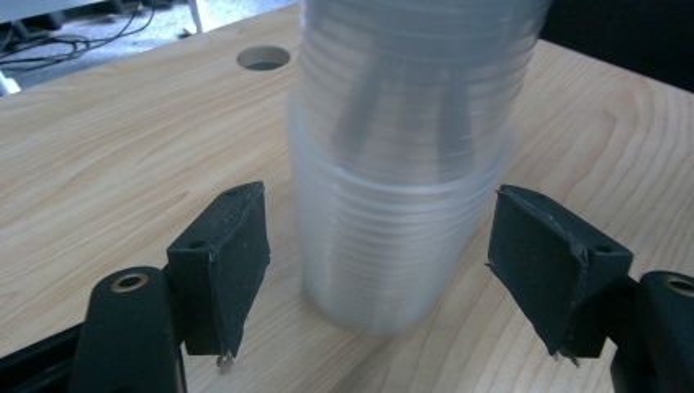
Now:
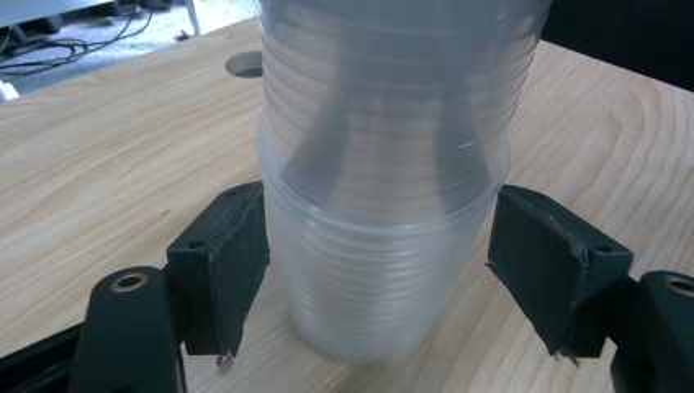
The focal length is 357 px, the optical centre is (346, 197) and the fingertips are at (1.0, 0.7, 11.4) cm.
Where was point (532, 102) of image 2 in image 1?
[533, 96]
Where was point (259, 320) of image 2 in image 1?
[274, 293]
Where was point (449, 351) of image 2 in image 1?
[453, 321]
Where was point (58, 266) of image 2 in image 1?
[82, 243]
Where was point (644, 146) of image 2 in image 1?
[637, 140]
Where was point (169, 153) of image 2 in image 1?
[185, 139]
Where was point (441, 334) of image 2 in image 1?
[446, 306]
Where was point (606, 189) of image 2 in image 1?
[601, 178]
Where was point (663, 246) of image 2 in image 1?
[653, 231]
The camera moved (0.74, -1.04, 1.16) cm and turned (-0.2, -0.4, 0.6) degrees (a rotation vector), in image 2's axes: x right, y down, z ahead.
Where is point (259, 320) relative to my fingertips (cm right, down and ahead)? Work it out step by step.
Same point in image 1: (274, 293)
Lens distortion: small
Corrected for the turn = (274, 293) rotated by (0.2, 0.4, -0.6) degrees = (278, 292)
Shift in y = 292 - 320 = -28 px
Pixels from centre = 292 - 197 = 95 px
Depth = (focal length * move down - pixels from centre * move ahead) / shift = (357 * (-1.04) - 95 * 1.16) / (-28) = (-371.28 - 110.2) / (-28) = -481.48 / (-28) = 17.2 cm
Right of the camera = (x - centre x) * depth / focal length = (259 - 346) * 17.2 / 357 = -4.2 cm
Down from the camera = (y - centre y) * depth / focal length = (320 - 197) * 17.2 / 357 = 5.9 cm
Offset = (right, down, depth) - fingertips = (-4.2, 5.9, 17.2) - (1.0, 0.7, 11.4) = (-5.2, 5.2, 5.8) cm
Would closing now pinch that exact spot? no
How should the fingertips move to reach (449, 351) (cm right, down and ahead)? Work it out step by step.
Same point in image 1: (453, 321)
Lens distortion: small
Corrected for the turn = (453, 321) rotated by (0.2, 0.4, -0.6) degrees = (457, 319)
Shift in y = 319 - 351 = -32 px
Pixels from centre = 319 - 197 = 122 px
Depth = (focal length * move down - pixels from centre * move ahead) / shift = (357 * (-1.04) - 122 * 1.16) / (-32) = (-371.28 - 141.52) / (-32) = -512.8 / (-32) = 16.0 cm
Right of the camera = (x - centre x) * depth / focal length = (449 - 346) * 16.0 / 357 = 4.6 cm
Down from the camera = (y - centre y) * depth / focal length = (351 - 197) * 16.0 / 357 = 6.9 cm
Offset = (right, down, depth) - fingertips = (4.6, 6.9, 16.0) - (1.0, 0.7, 11.4) = (3.6, 6.2, 4.6) cm
Would closing now pinch that exact spot? no
